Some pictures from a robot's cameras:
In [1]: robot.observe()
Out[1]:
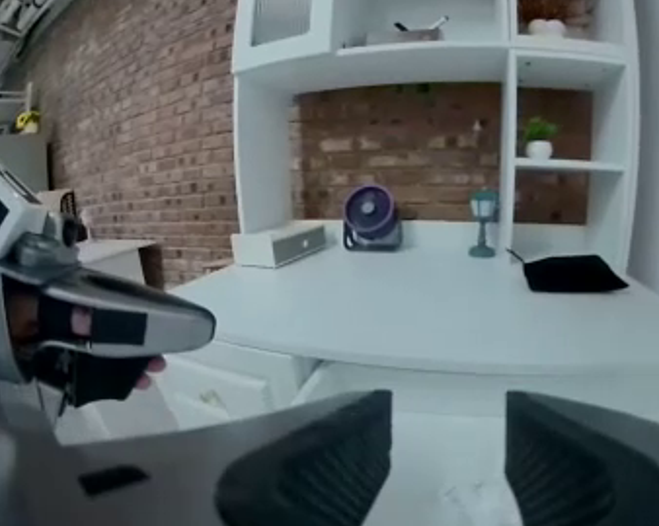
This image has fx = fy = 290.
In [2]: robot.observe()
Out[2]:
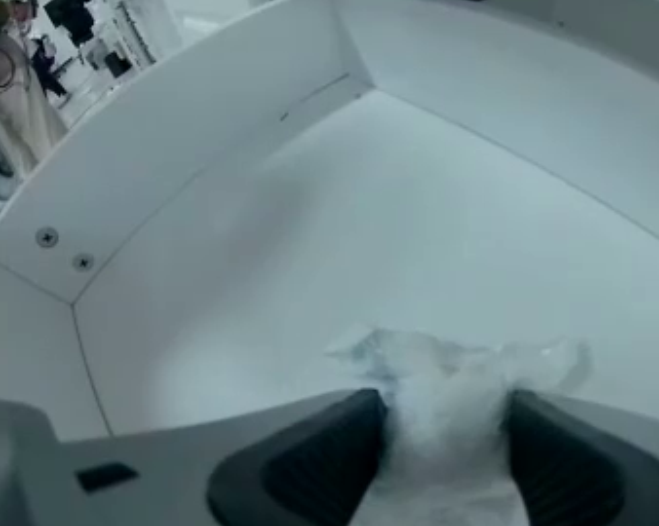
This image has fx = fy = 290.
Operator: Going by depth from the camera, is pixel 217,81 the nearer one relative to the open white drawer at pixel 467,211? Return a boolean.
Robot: False
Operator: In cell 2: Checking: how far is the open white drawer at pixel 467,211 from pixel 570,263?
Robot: 0.061m.
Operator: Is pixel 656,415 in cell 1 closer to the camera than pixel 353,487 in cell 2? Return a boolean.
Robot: False
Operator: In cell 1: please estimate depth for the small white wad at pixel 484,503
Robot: 0.237m.
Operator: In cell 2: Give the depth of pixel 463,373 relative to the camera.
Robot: 0.094m.
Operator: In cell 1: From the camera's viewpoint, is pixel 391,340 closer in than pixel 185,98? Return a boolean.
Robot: True
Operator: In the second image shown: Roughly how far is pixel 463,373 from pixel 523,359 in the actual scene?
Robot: 0.024m.
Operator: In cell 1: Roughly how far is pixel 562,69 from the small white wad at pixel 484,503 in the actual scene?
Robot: 0.829m.
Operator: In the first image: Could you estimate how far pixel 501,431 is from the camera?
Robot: 0.324m.
